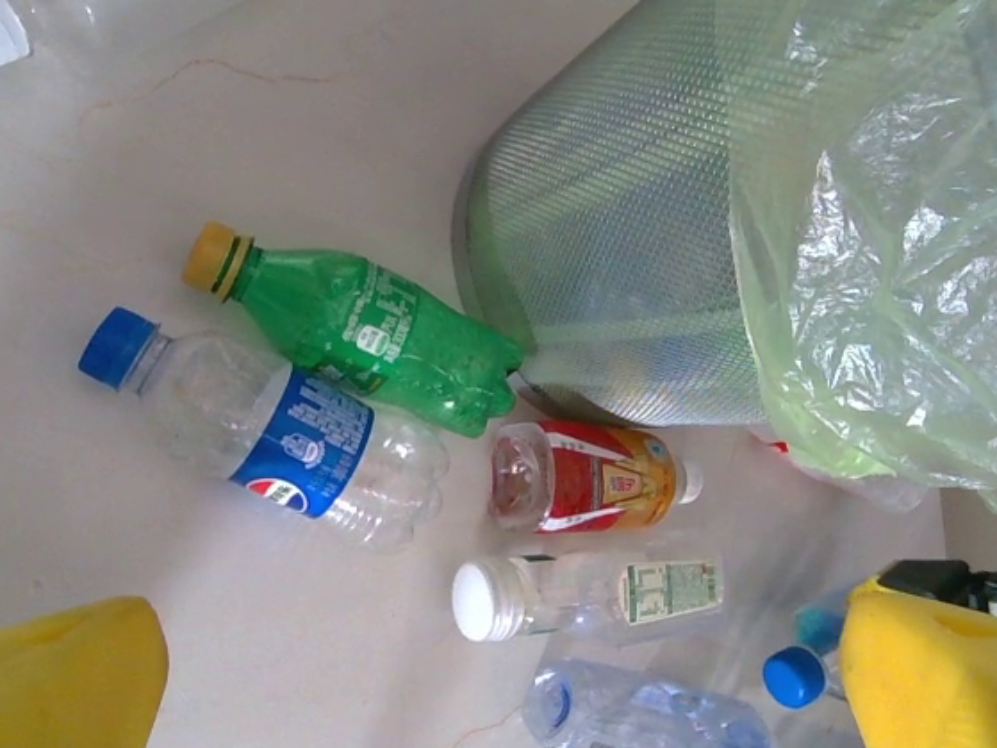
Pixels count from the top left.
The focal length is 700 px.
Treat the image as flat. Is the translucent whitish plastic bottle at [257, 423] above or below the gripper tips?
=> Above.
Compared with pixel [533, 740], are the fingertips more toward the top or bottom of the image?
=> Top.
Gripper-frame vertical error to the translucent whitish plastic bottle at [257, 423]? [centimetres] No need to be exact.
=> Down by 7 centimetres.
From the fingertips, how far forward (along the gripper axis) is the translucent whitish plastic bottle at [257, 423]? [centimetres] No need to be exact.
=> 17 centimetres.
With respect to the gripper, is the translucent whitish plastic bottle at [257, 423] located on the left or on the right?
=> Left.
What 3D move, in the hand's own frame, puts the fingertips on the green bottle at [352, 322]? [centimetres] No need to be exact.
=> Left by 6 centimetres, down by 4 centimetres, forward by 21 centimetres.
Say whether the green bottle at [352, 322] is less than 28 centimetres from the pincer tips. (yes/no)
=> Yes.
